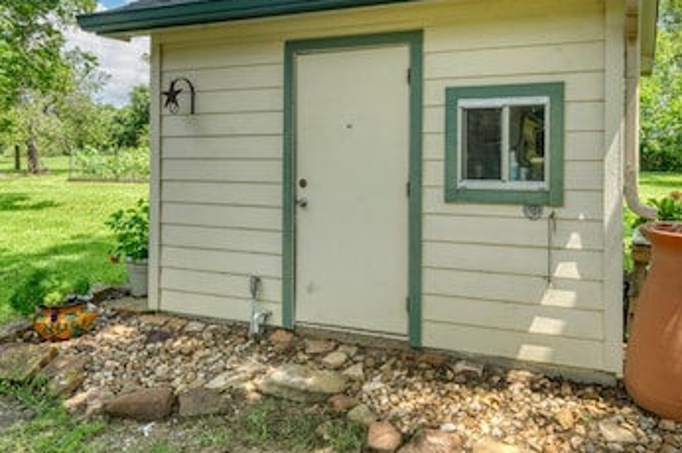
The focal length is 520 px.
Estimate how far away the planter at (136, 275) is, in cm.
442.2
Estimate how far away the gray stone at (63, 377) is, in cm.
311.5
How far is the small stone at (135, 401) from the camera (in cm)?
276.8
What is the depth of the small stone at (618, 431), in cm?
247.9
